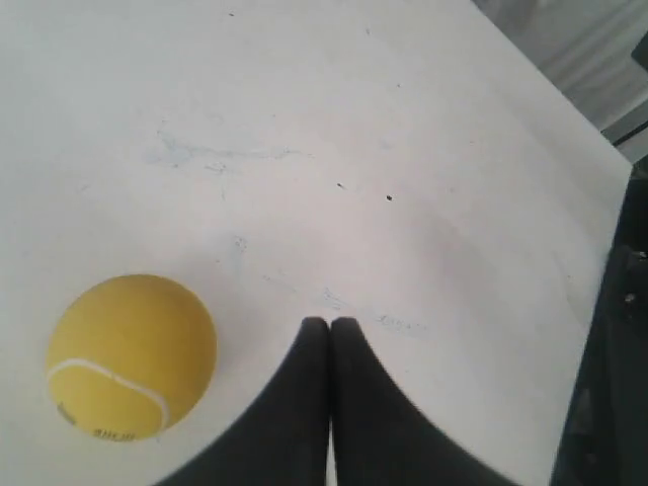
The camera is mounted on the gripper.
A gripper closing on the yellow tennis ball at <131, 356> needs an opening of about 5.4 cm.
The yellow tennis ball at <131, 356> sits 15.7 cm from the camera.
